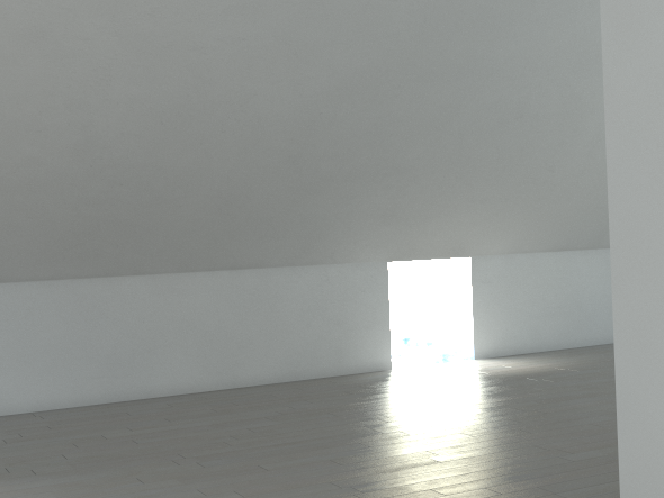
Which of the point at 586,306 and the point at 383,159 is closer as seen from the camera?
the point at 383,159

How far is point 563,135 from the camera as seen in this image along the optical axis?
7586 mm

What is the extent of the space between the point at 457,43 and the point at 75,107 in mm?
2393

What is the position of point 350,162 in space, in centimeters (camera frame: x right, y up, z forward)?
(13, 61, 702)

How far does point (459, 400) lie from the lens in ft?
22.3

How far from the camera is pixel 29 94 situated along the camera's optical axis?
5.56 metres

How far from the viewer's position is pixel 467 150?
7348 millimetres

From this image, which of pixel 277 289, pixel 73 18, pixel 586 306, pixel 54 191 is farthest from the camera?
pixel 586 306

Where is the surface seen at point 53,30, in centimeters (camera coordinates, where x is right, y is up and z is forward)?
(-146, 115, 523)

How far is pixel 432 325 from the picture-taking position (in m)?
21.9

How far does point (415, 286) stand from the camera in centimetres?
2186

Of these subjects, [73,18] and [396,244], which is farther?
[396,244]

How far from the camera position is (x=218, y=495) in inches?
182

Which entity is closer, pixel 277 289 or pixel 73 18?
pixel 73 18

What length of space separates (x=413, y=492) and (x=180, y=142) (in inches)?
111

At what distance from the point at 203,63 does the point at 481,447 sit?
8.76 feet

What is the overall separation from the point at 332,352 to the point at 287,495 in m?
3.55

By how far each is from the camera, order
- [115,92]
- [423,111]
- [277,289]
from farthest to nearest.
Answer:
1. [277,289]
2. [423,111]
3. [115,92]

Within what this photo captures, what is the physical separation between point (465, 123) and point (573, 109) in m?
0.90

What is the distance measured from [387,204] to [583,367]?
2.13 metres

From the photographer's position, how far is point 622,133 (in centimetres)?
360

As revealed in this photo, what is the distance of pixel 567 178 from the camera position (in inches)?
321

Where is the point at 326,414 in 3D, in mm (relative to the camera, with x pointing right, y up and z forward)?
(-31, -1068, 6503)
